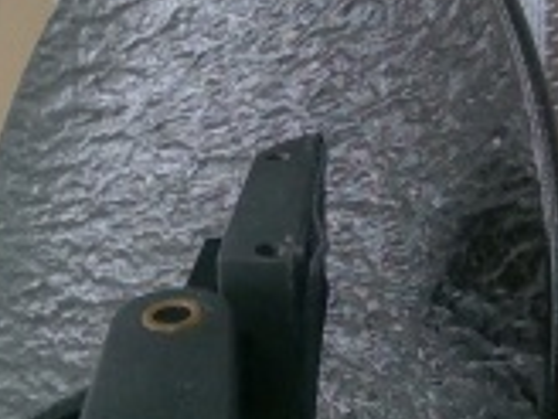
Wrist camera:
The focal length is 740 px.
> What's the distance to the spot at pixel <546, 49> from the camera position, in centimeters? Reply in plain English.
Its depth is about 11.2 cm.
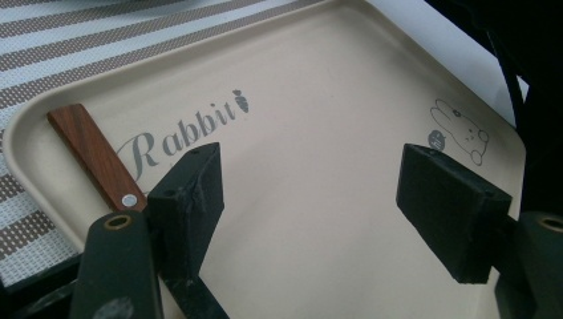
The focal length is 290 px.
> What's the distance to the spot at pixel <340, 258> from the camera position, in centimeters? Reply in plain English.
Its depth is about 16.8 cm.
